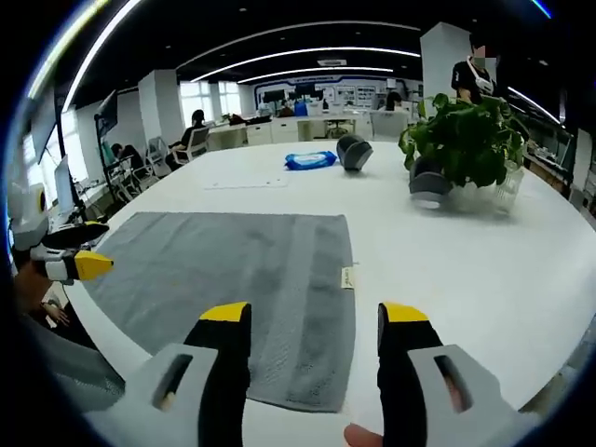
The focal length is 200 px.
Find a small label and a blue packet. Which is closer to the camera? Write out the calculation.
Small label: pixel (348, 270), depth ≈ 27.4 cm
Blue packet: pixel (296, 162), depth ≈ 64.4 cm
Compare the depths: 27.4 < 64.4
Closer to the camera: small label
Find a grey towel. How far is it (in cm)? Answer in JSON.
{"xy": [182, 264], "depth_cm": 29.8}
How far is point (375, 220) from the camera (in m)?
0.374
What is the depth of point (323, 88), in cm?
555.3
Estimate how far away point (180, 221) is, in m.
0.428
